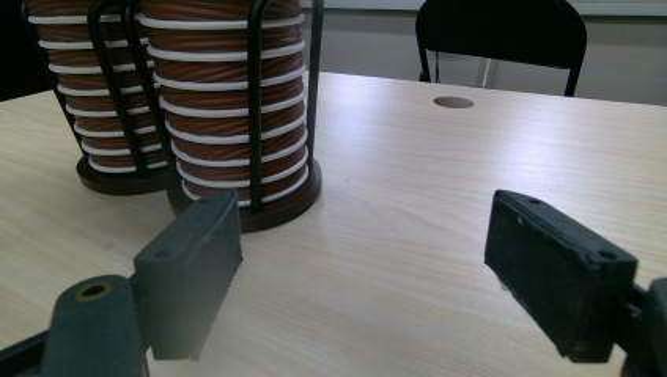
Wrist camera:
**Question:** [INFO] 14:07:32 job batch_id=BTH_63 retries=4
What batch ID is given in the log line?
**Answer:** The batch ID is BTH_63.

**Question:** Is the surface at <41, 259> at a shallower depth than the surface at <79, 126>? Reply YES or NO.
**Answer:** YES

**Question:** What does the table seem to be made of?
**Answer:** The table seems to be made of light-coloured wood or a wood-look laminate.

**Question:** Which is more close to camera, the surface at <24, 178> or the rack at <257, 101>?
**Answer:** the rack at <257, 101>

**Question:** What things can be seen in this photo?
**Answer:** There are two brown cylindrical objects with white rings and black frames, a pale table with a round hole, a black chair, and the dark jaws of a gripper.

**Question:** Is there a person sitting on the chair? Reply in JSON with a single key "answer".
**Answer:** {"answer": "no"}

